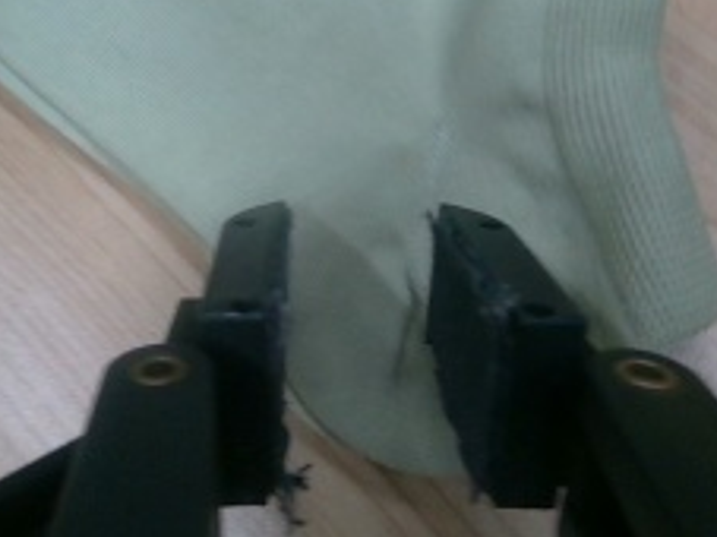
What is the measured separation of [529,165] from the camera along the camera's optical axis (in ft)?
0.330

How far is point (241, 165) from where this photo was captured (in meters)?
0.113

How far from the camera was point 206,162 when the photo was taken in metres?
0.115

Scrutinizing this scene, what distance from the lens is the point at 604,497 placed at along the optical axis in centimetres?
6.8

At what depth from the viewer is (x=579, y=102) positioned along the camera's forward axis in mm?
96

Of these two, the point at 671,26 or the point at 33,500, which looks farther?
the point at 671,26

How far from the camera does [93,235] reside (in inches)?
5.05

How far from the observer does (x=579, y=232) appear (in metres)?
0.098

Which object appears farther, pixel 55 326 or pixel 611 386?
pixel 55 326

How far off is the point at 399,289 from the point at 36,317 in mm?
70

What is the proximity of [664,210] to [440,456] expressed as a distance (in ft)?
0.157

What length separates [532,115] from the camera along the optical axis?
100 mm

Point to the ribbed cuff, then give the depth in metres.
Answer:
[611, 121], 0.096 metres

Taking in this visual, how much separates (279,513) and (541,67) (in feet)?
0.268

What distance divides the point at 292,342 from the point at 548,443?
0.128ft

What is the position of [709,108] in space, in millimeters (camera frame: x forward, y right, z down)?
(135, 66, -30)

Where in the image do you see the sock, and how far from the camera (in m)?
(257, 30), 0.123 m

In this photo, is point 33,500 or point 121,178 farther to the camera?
point 121,178

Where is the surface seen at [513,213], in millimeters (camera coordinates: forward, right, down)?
(101, 22, -8)
